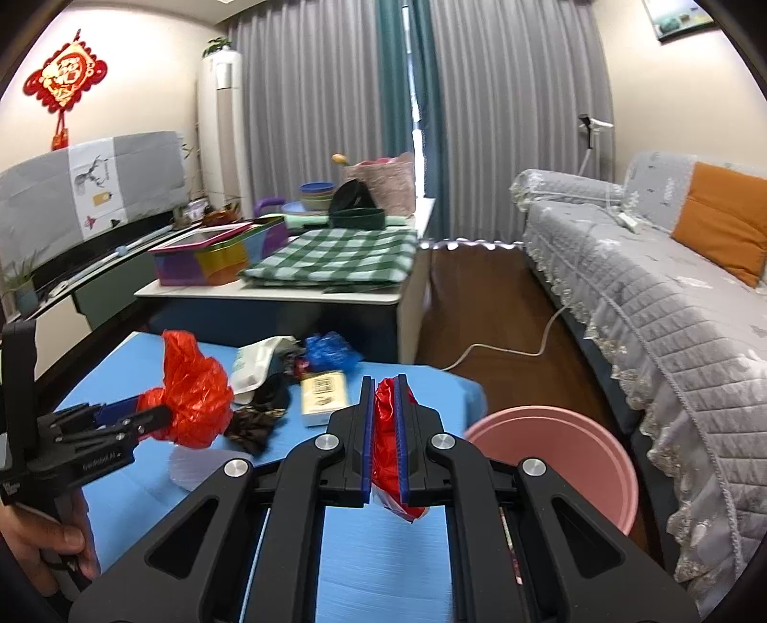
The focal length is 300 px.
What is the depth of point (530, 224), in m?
1.391
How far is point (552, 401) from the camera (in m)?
0.692
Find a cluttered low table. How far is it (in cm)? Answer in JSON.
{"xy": [288, 288], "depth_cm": 41.9}
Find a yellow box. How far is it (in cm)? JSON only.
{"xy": [324, 396], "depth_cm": 32.7}
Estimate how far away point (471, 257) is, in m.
1.819
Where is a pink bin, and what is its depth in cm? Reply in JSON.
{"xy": [566, 460], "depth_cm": 33.7}
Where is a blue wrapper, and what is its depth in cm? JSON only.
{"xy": [331, 352], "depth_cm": 36.5}
